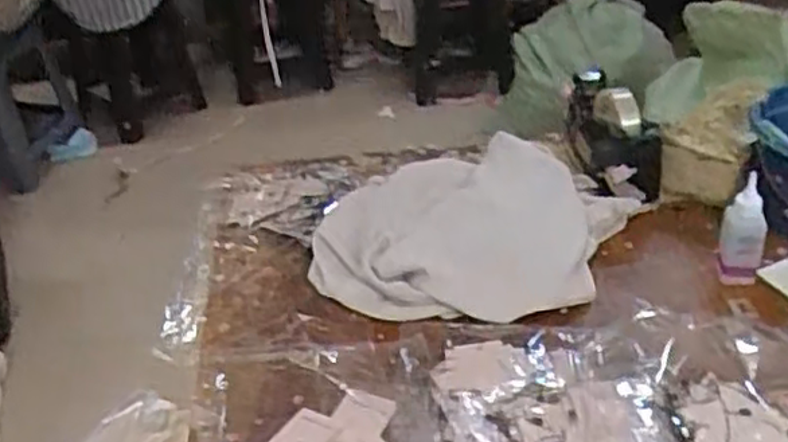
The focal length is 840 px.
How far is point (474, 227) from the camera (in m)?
0.996
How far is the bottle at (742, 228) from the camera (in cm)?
90.2
